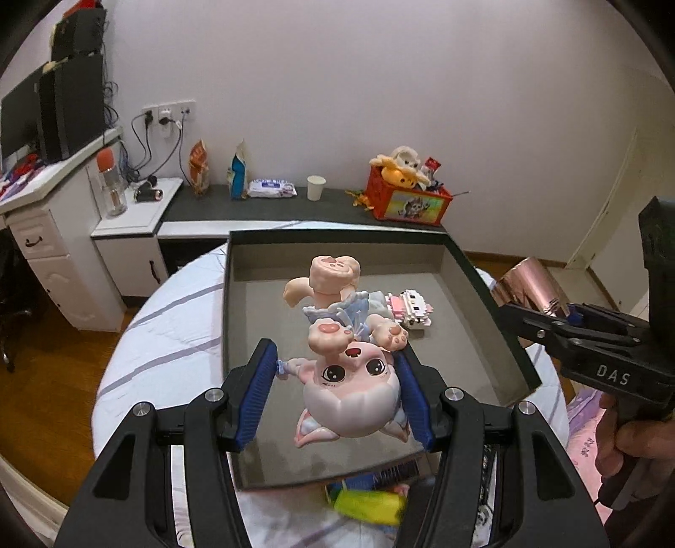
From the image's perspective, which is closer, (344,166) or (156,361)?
(156,361)

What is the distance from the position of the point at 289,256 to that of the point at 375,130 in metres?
0.961

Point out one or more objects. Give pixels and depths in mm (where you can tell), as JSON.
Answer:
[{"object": "upside-down doll", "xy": [352, 380], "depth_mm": 91}, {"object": "block toy", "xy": [411, 310], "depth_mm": 260}, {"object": "tray", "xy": [498, 321]}]

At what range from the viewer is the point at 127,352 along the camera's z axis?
0.629 feet

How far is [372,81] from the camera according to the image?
82.4 cm

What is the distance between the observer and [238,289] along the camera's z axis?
0.893ft

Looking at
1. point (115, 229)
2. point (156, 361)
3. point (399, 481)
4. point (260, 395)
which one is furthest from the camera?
point (115, 229)

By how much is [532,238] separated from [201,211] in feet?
7.601

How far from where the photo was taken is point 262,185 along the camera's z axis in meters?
1.015

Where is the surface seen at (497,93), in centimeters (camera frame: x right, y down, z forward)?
(82.5, -91.9, 85.0)

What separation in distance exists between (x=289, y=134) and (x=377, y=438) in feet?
3.523

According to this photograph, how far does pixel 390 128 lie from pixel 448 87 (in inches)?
14.24

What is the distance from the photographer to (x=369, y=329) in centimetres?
10.9

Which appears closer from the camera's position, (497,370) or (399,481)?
(399,481)

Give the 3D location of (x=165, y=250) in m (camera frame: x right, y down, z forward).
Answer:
(-0.604, -0.099, 0.802)

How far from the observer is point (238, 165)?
2.785 feet

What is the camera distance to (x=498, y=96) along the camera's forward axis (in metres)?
0.864

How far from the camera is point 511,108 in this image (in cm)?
90.7
